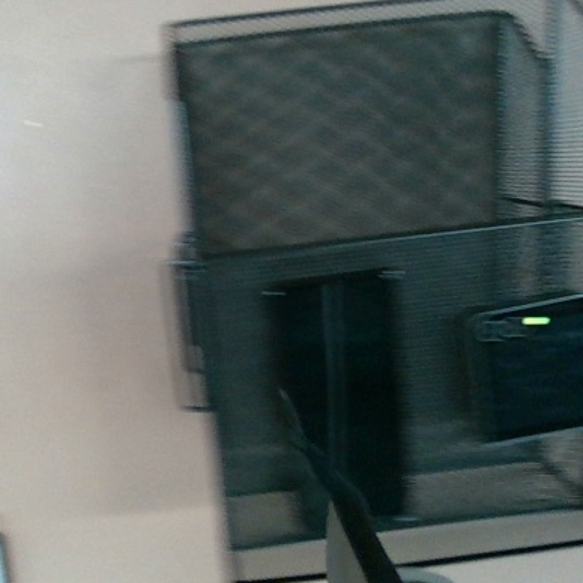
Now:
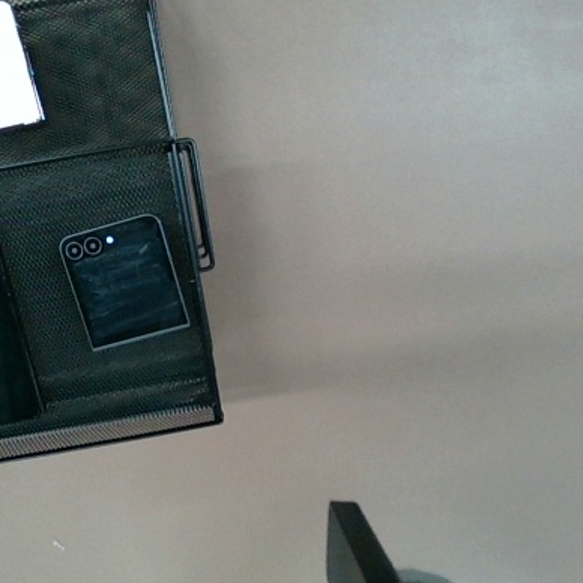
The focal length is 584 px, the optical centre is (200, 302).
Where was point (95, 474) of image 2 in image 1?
hidden
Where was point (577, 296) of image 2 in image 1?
out of view
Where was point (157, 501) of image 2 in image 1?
out of view
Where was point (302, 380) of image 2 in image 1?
out of view
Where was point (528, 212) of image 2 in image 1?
out of view
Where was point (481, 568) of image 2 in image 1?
out of view
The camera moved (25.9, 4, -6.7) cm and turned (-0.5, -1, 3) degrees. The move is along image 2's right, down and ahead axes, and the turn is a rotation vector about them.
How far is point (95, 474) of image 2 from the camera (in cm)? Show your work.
Match in image 1: hidden, so can't triangulate
Depth by eye ≈ 58.6 cm
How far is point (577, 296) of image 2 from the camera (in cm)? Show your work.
Match in image 1: out of view, so can't triangulate
Depth by eye ≈ 55.6 cm
